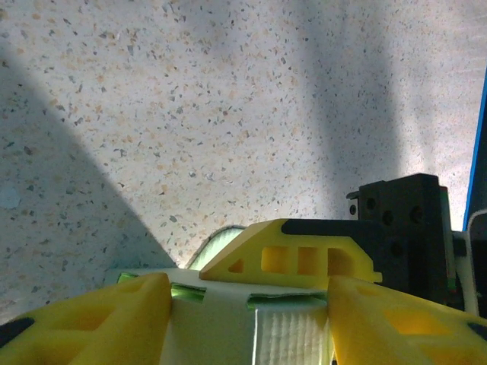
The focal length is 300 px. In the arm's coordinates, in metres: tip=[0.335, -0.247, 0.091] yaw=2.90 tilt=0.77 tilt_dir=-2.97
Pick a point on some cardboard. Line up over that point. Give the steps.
Cardboard: pixel (225, 323)
Going straight down, the gripper lands at: (247, 290)
Offset right in the image ≈ -0.013 m
Offset up in the image ≈ -0.003 m
Image right, in the arm's axes = (cos(yaw), sin(yaw)) = (cos(2.90), sin(2.90)) = (-0.971, 0.239)
Image up, in the arm's axes = (-sin(yaw), cos(yaw)) = (-0.239, -0.971)
Move = offset right × image right + offset up × image up = -0.013 × (-0.971, 0.239) + (-0.003) × (-0.239, -0.971) = (0.013, 0.000) m
New position = tip + move = (0.335, -0.247) + (0.013, 0.000) = (0.348, -0.247) m
Distance to move = √(0.013² + 0.000²) = 0.013 m
Lined up to begin with (within 0.02 m)? 0.013 < 0.02, so yes
